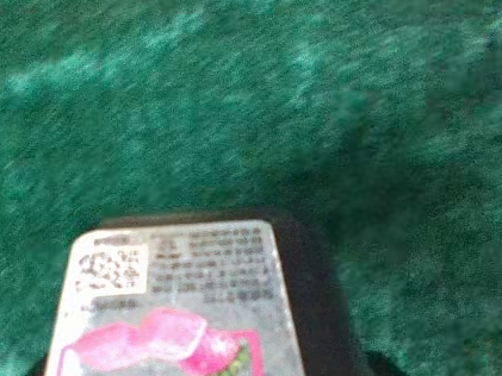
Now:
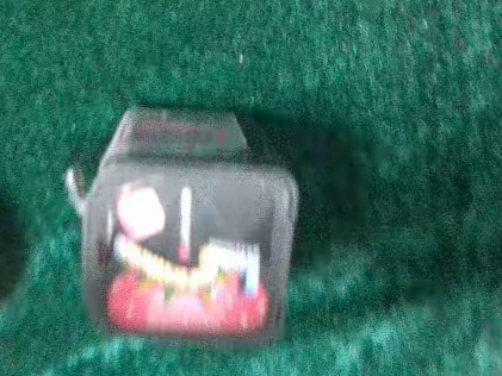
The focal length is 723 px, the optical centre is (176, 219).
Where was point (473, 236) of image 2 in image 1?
out of view
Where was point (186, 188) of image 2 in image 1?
out of view
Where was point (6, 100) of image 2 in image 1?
out of view
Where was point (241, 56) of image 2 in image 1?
out of view
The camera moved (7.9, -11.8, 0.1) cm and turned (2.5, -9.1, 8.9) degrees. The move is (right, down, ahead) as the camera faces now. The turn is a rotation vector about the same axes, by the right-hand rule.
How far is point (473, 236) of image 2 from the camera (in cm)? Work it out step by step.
In image 1: out of view, so can't triangulate
Depth by eye ≈ 23.4 cm
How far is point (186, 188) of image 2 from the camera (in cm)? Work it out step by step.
In image 1: out of view, so can't triangulate
Depth by eye ≈ 14.6 cm
